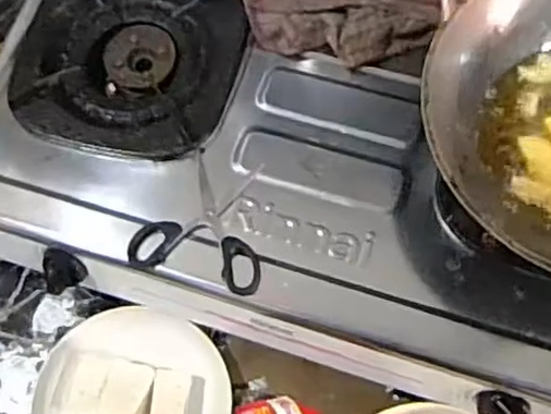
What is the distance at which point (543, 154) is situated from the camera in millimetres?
605

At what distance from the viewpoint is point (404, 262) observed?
619mm

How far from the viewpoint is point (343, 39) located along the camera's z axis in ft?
2.240

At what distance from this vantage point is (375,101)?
2.227 ft

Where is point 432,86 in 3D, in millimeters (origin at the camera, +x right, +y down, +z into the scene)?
(123, -94, 571)

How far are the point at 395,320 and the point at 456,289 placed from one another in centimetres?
18.8

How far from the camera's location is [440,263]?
0.615 m

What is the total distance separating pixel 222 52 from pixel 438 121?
0.786ft

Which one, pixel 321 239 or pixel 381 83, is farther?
pixel 381 83

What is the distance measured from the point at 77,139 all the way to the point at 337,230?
10.14 inches

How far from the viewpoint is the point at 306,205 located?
637 millimetres

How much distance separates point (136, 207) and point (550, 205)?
350 mm

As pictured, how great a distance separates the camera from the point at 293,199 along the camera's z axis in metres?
0.639

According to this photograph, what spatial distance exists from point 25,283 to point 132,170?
0.194 meters

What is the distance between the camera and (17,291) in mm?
737

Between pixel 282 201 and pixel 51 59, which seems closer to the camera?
pixel 282 201

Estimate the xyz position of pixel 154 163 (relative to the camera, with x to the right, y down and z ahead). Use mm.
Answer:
(-112, -39, 657)

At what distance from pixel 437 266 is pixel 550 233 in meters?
0.094

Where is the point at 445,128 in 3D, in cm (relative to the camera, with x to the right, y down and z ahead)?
(13.4, -6.2, 57.3)

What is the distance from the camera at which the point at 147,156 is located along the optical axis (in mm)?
663
